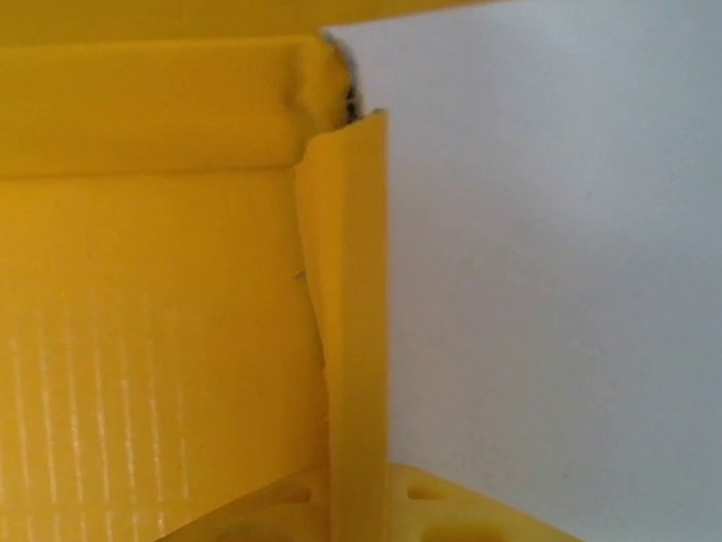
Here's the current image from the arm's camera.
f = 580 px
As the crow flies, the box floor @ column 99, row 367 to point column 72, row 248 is 0.8 inches.
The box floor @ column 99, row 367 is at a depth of 3.6 inches.
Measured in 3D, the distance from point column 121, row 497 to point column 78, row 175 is 2.1 inches.
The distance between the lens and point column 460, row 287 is 3.7 inches.
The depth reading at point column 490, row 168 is 3.7 inches.
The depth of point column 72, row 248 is 3.5 inches.
